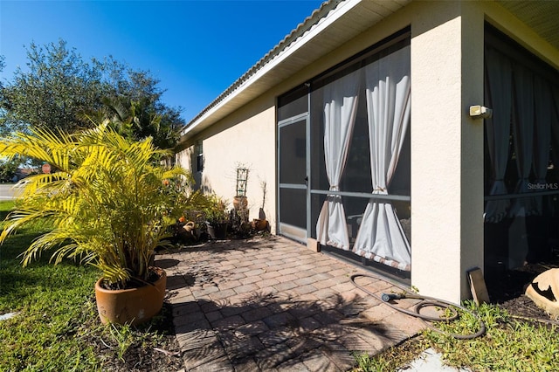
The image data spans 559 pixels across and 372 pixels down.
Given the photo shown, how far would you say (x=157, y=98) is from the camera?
17625 mm

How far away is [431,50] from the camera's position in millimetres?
2783

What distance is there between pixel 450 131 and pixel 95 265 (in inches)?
144

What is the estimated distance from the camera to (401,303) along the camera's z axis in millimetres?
2748

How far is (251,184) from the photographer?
273 inches

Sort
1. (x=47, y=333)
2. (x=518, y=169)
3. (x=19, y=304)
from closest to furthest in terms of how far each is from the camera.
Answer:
(x=47, y=333) → (x=19, y=304) → (x=518, y=169)

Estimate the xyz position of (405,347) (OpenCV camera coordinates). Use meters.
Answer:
(1.00, 1.28, 2.05)

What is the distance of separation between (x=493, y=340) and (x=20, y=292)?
5.00 m

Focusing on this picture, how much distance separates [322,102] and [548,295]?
3.80m

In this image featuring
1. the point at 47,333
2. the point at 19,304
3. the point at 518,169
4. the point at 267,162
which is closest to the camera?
the point at 47,333

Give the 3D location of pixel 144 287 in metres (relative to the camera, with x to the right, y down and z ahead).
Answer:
(-1.25, 0.94, 2.41)

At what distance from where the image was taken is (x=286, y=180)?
5719mm

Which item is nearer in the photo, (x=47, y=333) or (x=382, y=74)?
(x=47, y=333)

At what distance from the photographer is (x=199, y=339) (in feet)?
7.19

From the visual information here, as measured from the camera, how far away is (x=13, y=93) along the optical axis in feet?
39.1

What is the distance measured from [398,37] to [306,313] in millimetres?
3394

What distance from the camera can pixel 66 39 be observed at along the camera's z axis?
42.9 ft

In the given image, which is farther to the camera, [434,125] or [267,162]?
[267,162]

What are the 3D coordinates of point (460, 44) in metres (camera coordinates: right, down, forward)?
(1.78, -1.38, 2.54)

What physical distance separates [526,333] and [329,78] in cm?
393

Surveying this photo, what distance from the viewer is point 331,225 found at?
4410 mm

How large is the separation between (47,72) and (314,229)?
15.5 meters

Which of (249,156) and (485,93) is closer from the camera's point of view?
(485,93)
